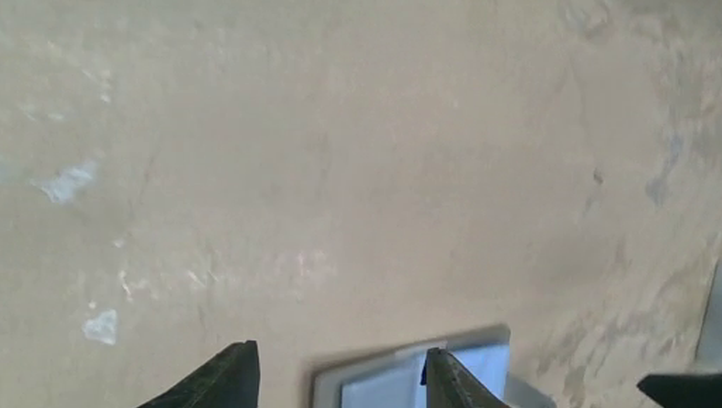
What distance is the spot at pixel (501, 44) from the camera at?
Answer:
36.7 centimeters.
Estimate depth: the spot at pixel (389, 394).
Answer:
37.0 centimeters.
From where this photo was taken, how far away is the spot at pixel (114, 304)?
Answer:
28.3 centimeters.
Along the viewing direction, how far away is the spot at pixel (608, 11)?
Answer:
40.6 centimeters.
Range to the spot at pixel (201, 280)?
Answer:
30.2 centimeters.
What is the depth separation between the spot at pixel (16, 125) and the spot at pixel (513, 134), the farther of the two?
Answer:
14.1 centimeters.
